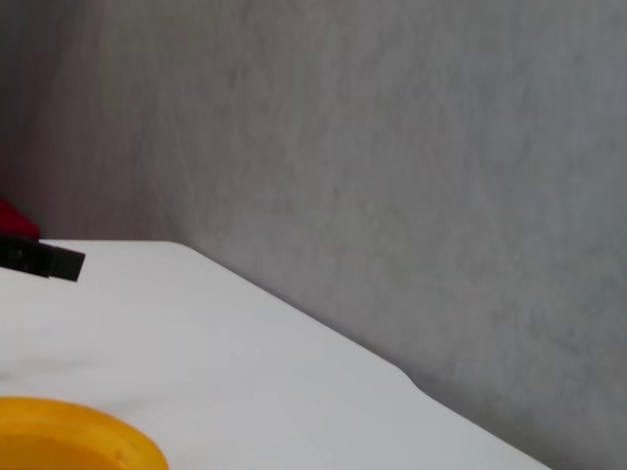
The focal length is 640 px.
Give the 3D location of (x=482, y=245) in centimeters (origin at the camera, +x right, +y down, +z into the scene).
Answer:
(17.1, 1.0, 64.4)

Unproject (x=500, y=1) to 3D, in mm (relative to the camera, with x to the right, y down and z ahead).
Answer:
(185, -231, 637)

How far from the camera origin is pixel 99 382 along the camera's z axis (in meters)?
0.503

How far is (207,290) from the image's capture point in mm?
791

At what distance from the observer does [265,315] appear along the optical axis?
753 mm

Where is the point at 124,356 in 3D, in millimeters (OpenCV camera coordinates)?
(-162, 104, 558)

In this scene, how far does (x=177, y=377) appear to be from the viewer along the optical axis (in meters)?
0.547

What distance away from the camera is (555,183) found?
0.595m

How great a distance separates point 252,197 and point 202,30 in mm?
275

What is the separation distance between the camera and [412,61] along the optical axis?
0.706 metres

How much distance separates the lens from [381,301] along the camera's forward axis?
728 millimetres

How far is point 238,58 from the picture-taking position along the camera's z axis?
90.0cm

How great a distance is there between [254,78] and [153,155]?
0.254 meters

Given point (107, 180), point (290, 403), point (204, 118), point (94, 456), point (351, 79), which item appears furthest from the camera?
point (107, 180)

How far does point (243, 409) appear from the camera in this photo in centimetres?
52.4

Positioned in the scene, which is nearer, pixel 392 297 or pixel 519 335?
pixel 519 335

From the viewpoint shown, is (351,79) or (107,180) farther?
(107,180)

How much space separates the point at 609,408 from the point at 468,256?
0.189 m

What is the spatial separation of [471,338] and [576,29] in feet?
1.018

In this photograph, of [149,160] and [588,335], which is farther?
[149,160]

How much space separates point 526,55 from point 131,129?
69.0 centimetres

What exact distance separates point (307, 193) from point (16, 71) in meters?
0.892

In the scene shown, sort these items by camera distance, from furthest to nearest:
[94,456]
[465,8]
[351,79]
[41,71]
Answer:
[41,71], [351,79], [465,8], [94,456]
